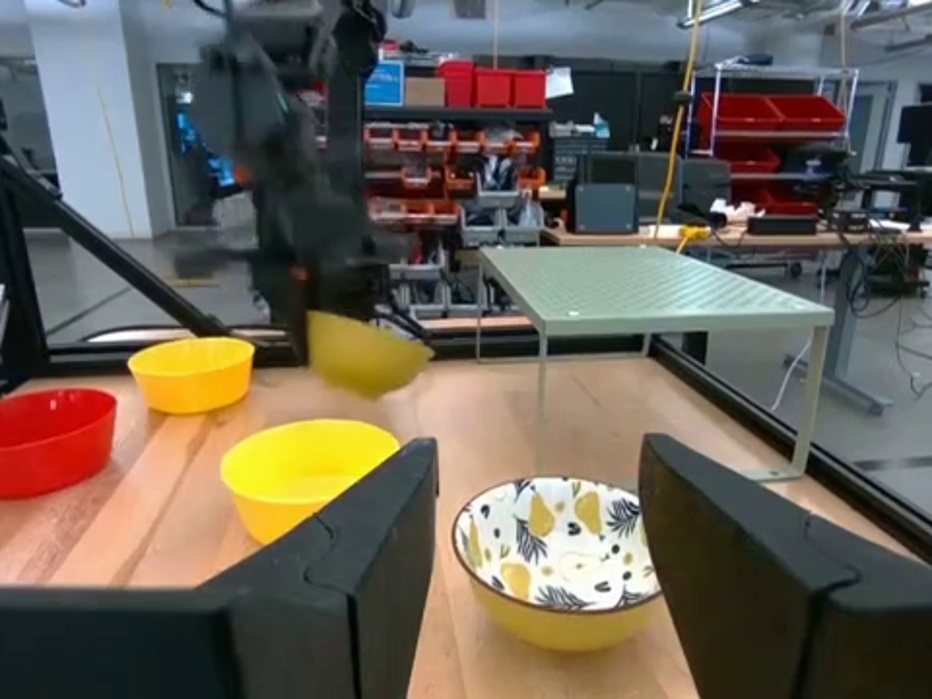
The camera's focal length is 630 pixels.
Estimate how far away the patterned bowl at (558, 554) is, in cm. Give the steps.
Actual span ≈ 10.0 cm
Edge pixels: (534, 479), (578, 652)
Apparent span = √((578 - 534)² + (652 - 479)²) = 179 px
Depth = focal length × actual span / apparent span = 630 × 10.0 / 179 = 35.2 cm
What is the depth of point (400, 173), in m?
2.269
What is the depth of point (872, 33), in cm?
427.8
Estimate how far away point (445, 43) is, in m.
4.252
